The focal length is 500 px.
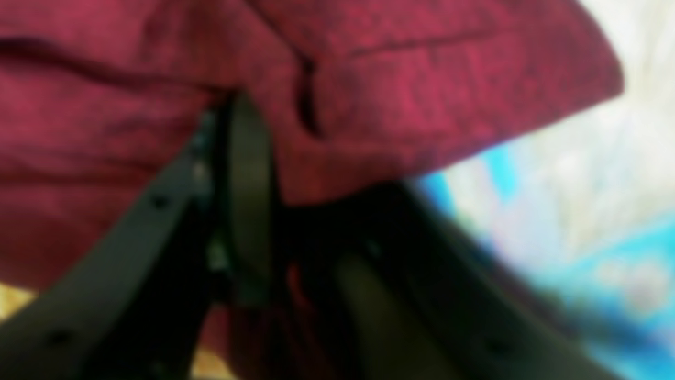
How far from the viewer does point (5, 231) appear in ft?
0.439

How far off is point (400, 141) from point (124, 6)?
0.240ft

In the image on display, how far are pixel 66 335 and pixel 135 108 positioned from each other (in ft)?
0.255

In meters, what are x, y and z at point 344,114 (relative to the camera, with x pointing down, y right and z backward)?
(-0.015, 0.001, -0.101)

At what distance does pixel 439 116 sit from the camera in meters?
0.102

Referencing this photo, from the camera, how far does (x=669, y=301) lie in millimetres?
122

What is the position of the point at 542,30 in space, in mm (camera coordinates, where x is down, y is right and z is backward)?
(-31, 40, -102)

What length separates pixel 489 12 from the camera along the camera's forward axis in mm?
101

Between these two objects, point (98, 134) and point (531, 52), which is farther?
point (98, 134)

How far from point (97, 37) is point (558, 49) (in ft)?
0.334

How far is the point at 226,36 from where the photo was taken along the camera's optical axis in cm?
10.7

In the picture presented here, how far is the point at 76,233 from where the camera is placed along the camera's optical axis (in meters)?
0.131

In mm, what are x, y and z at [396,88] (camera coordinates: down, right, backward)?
(-20, 11, -101)

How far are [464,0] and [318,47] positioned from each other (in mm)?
30

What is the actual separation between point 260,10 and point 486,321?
0.256ft

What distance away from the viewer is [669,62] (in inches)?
4.45

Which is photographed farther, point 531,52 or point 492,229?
point 492,229

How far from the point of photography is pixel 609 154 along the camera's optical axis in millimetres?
118

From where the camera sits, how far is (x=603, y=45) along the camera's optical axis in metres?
0.109

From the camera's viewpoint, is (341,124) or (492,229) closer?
(341,124)
